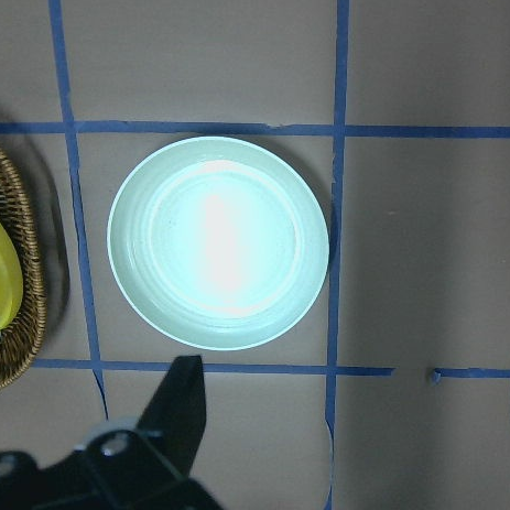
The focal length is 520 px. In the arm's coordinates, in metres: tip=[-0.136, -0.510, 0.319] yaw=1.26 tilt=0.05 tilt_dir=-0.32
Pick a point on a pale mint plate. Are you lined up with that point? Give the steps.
Pale mint plate: at (218, 241)
Going straight down, the gripper lands at: (341, 196)
Offset right in the picture ≈ -0.112 m
Offset up in the picture ≈ -0.039 m
Picture right, in the arm's axes = (cos(yaw), sin(yaw)) = (cos(1.26), sin(1.26)) = (0.306, 0.952)
Picture up, in the arm's axes = (-sin(yaw), cos(yaw)) = (-0.952, 0.306)
Move = offset right · picture right + offset up · picture up = -0.112 · (0.306, 0.952) + (-0.039) · (-0.952, 0.306) = (0.003, -0.119) m
Goal = tip + move = (-0.136, -0.510) + (0.003, -0.119) = (-0.133, -0.629) m
Distance to move = √(0.003² + (-0.119)²) = 0.119 m
Lined up (within 0.02 m)? 0.119 ≥ 0.02, so no
